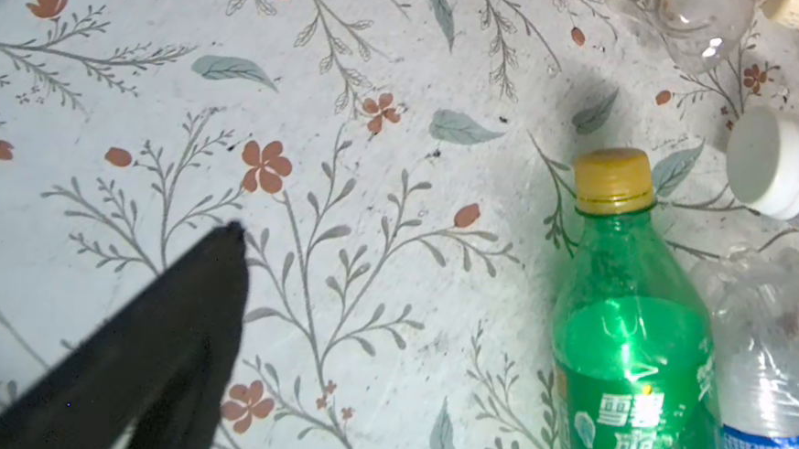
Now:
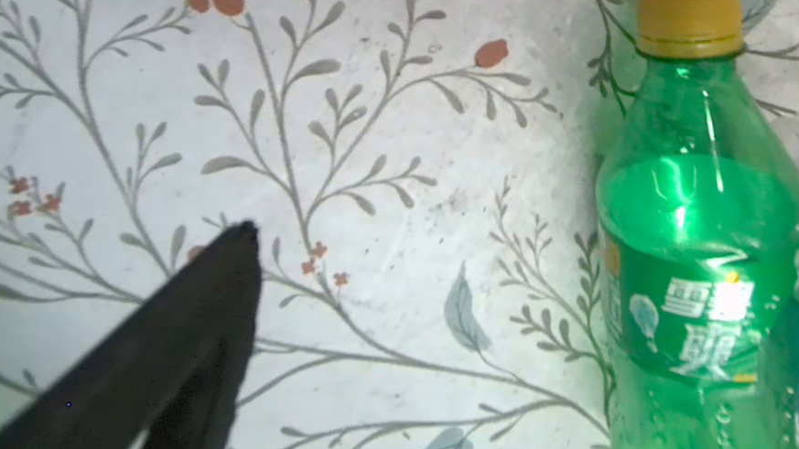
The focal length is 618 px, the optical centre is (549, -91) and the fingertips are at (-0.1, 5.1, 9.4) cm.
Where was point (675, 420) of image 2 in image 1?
out of view
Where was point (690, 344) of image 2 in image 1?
out of view
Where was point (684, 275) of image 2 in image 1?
[612, 391]
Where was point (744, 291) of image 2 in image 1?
[657, 401]
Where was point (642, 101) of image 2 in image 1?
[586, 251]
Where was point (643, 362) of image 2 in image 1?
out of view
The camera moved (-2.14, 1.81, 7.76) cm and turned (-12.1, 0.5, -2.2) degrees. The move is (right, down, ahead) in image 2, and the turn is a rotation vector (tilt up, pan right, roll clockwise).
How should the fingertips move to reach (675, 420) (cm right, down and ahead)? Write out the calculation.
In image 1: out of view, so can't triangulate
Estimated depth ≈ 16.2 cm
Right of the camera ≈ 3.3 cm
Down from the camera ≈ 12.5 cm
Offset = (right, down, depth) − fingertips = (3.3, 12.5, 16.2) − (-0.1, 5.1, 9.4) = (3.4, 7.4, 6.8) cm
If I closed now, would that point be between the fingertips? no
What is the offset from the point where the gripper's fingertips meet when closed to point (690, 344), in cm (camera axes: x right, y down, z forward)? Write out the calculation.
In image 1: out of view, so can't triangulate
Estimated depth ≈ 15.8 cm
Right of the camera ≈ 3.6 cm
Down from the camera ≈ 10.4 cm
Offset = (right, down, depth) − fingertips = (3.6, 10.4, 15.8) − (-0.1, 5.1, 9.4) = (3.7, 5.3, 6.4) cm
If I closed now, would that point be between the fingertips? no
